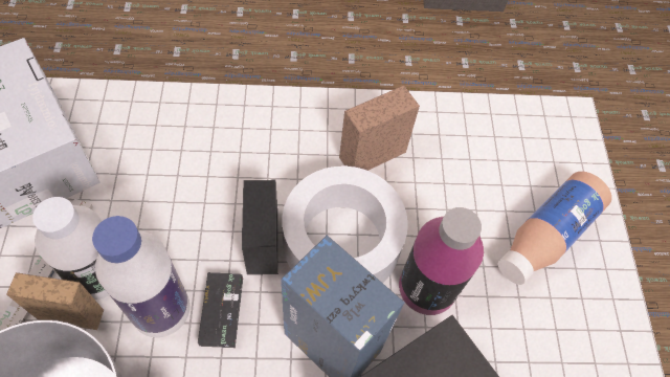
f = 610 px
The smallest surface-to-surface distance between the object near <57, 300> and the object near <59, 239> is 8 millimeters.
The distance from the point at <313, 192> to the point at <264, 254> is 77 millimeters.
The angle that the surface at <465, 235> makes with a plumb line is 90 degrees.
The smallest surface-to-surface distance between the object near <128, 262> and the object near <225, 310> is 13 millimeters.
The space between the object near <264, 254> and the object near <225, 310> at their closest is 5 millimeters.
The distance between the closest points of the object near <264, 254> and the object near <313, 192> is 5 millimeters.
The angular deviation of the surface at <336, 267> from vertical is 90 degrees.
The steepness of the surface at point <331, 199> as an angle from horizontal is 90 degrees.
